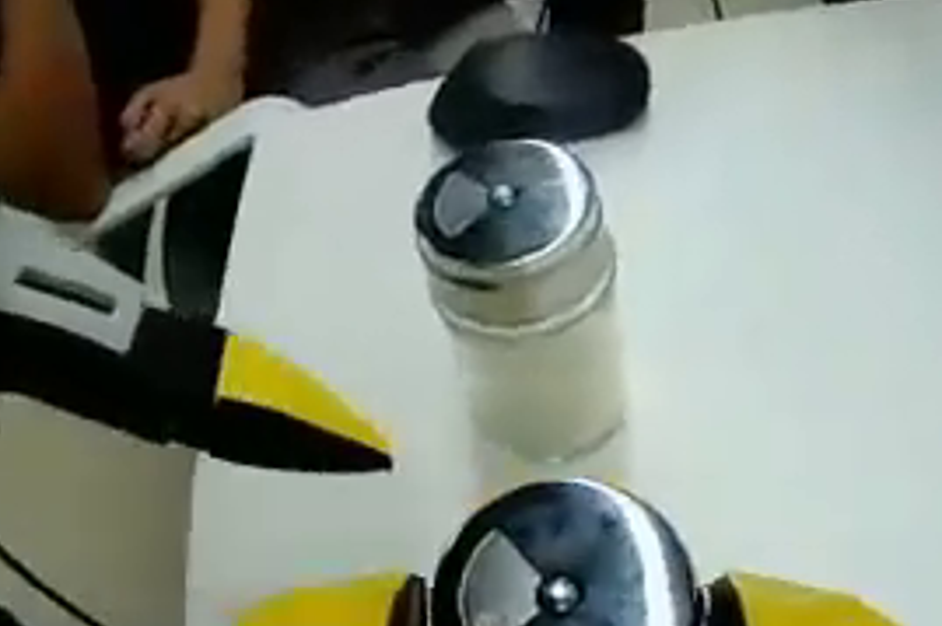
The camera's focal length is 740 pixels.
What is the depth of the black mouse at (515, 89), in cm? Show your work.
Physical size ~ 9.5 cm
Opposite edges: (437, 95), (650, 80)
Apparent size = sqrt((650 - 437)**2 + (95 - 80)**2) = 214 px
Depth = focal length * physical size / apparent size = 740 * 9.5 / 214 = 32.9 cm
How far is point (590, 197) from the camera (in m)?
0.168
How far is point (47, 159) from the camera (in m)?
0.481
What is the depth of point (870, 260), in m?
0.254
